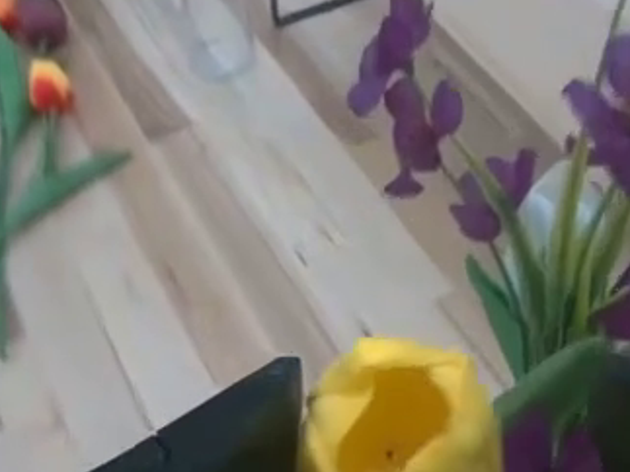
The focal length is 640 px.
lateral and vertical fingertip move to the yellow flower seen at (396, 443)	1 centimeter to the left, then 1 centimeter down
